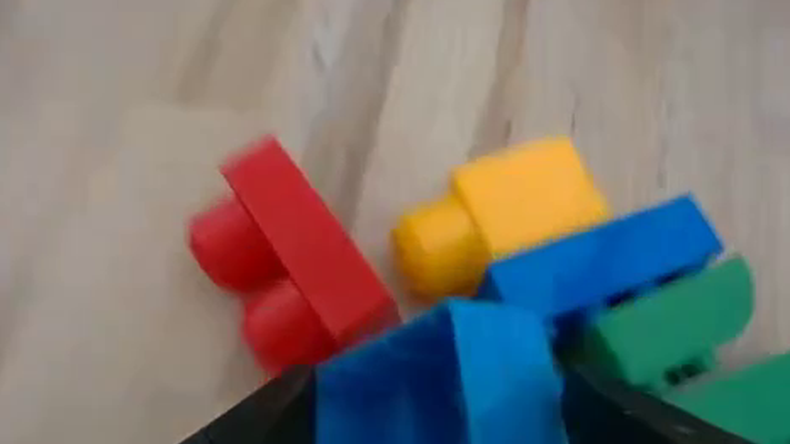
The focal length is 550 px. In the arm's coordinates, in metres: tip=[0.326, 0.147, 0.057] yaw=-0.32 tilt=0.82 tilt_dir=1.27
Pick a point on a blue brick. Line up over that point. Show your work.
Blue brick: at (470, 358)
Going straight down, the gripper lands at: (444, 385)
Gap right in the picture ≈ 0.005 m
Gap up in the picture ≈ 0.005 m
Picture right, in the arm's axes = (cos(yaw), sin(yaw)) = (cos(-0.32), sin(-0.32)) = (0.949, -0.315)
Picture up, in the arm's axes = (-sin(yaw), cos(yaw)) = (0.315, 0.949)
Move = gap right · picture right + gap up · picture up = 0.005 · (0.949, -0.315) + 0.005 · (0.315, 0.949) = (0.006, 0.003) m
New position = tip + move = (0.326, 0.147) + (0.006, 0.003) = (0.332, 0.150) m
Length of the move = √(0.006² + 0.003²) = 0.007 m
Lined up before the move (within 0.02 m)? 0.007 < 0.02, so yes
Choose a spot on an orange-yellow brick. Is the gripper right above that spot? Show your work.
Orange-yellow brick: at (522, 197)
Going straight down, the gripper lands at: (444, 385)
Gap right in the picture ≈ 0.026 m
Gap up in the picture ≈ 0.061 m
Picture right, in the arm's axes = (cos(yaw), sin(yaw)) = (cos(-0.32), sin(-0.32)) = (0.949, -0.315)
Picture up, in the arm's axes = (-sin(yaw), cos(yaw)) = (0.315, 0.949)
Move = gap right · picture right + gap up · picture up = 0.026 · (0.949, -0.315) + 0.061 · (0.315, 0.949) = (0.044, 0.050) m
New position = tip + move = (0.326, 0.147) + (0.044, 0.050) = (0.370, 0.197) m
Length of the move = √(0.044² + 0.050²) = 0.067 m
Lined up (within 0.02 m)? 0.067 ≥ 0.02, so no
